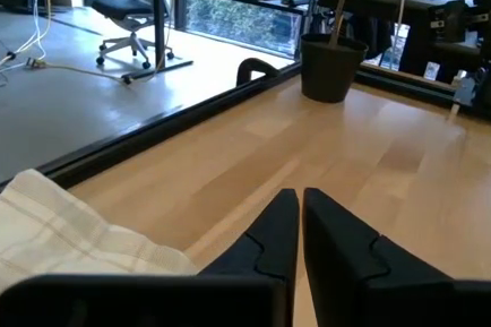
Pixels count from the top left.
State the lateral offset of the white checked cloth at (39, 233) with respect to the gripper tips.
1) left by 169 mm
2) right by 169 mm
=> 1) left by 169 mm
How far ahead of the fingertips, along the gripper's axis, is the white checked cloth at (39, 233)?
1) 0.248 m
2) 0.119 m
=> 2) 0.119 m
